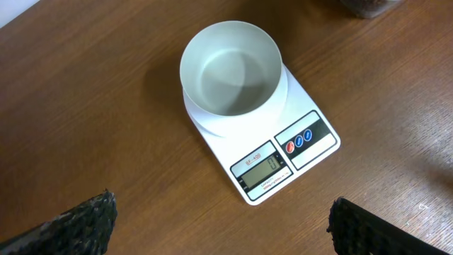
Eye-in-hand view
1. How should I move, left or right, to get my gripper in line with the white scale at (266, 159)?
right
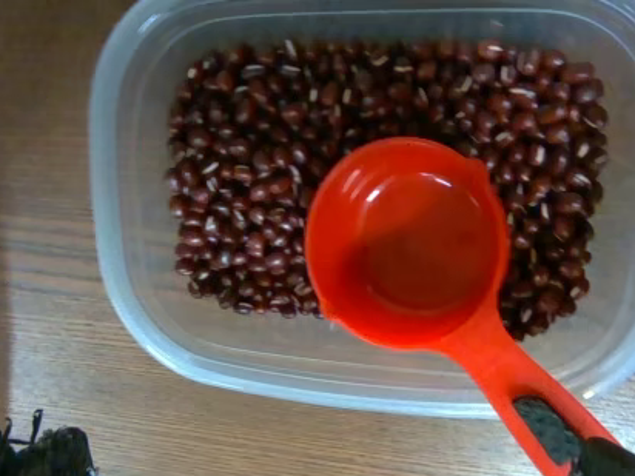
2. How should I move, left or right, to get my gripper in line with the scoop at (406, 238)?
right
